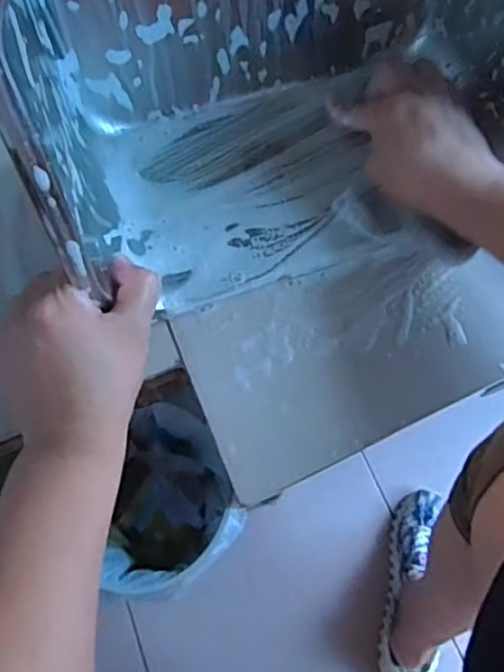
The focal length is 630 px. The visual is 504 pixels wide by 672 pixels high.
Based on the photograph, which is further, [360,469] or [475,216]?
[360,469]

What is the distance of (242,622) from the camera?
101.0 cm

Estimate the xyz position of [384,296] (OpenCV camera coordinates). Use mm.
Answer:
(87, -27, 410)

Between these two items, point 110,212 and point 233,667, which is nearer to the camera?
point 110,212

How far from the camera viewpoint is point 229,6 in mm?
382

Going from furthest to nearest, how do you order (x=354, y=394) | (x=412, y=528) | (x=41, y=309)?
(x=412, y=528)
(x=354, y=394)
(x=41, y=309)

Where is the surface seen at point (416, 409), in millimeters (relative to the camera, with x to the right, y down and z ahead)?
(101, 42, 396)

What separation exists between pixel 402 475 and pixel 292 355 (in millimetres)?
697

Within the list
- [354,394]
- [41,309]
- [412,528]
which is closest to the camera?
[41,309]

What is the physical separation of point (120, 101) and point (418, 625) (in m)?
0.745

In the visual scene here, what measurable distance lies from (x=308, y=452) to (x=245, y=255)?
0.125 m

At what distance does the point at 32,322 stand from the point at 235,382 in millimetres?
122

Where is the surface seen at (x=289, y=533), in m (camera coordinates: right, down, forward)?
(0.060, 0.288, 1.031)

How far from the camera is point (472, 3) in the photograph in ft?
1.280

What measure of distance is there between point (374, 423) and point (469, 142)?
7.23 inches

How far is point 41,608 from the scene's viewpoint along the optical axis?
313mm

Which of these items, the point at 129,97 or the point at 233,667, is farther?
the point at 233,667

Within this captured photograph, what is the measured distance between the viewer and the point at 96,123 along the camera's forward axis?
1.362ft

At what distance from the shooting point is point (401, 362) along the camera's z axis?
40.2 cm

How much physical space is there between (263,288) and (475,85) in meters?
0.213

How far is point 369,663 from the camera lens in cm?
97.4

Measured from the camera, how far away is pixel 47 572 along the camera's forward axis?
320 millimetres

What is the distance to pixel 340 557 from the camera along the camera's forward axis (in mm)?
1021
